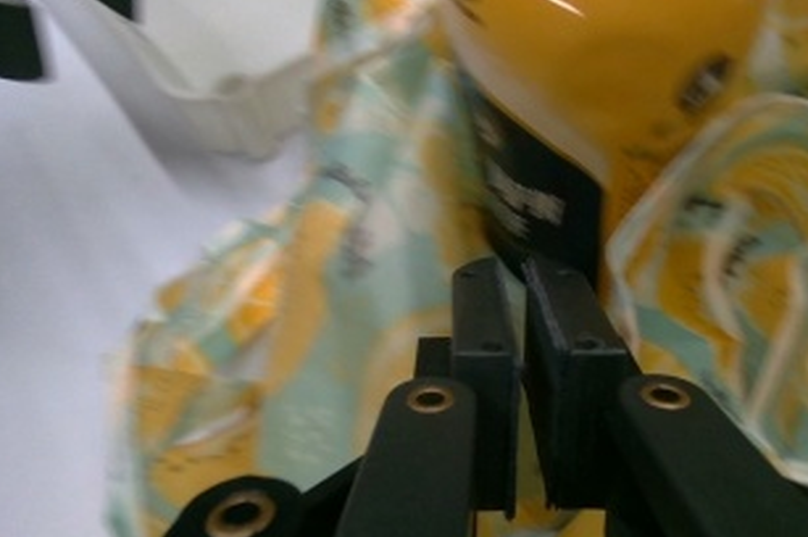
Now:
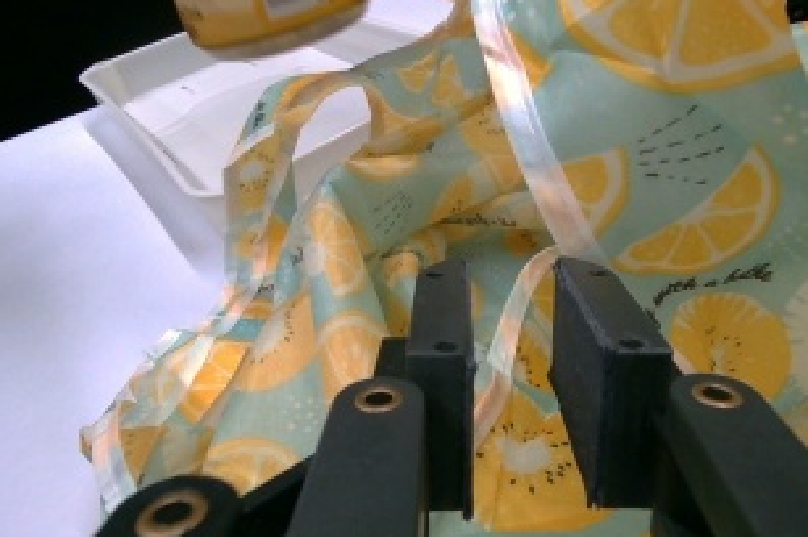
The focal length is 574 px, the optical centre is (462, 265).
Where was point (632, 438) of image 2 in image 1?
on the gripper
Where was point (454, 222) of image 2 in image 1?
hidden
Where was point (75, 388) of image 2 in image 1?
[52, 340]
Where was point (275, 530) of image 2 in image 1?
on the gripper
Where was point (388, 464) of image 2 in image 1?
on the gripper
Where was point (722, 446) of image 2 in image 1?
on the gripper
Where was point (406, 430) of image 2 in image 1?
on the gripper
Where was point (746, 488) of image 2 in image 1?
on the gripper
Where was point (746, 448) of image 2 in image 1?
on the gripper
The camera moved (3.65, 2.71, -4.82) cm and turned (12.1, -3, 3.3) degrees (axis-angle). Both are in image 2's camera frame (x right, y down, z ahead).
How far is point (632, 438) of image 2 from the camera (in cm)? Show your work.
In image 1: it moves with the camera, so can't triangulate
Depth by eye ≈ 7.5 cm
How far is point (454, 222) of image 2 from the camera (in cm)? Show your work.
In image 1: hidden, so can't triangulate
Depth by eye ≈ 23.6 cm
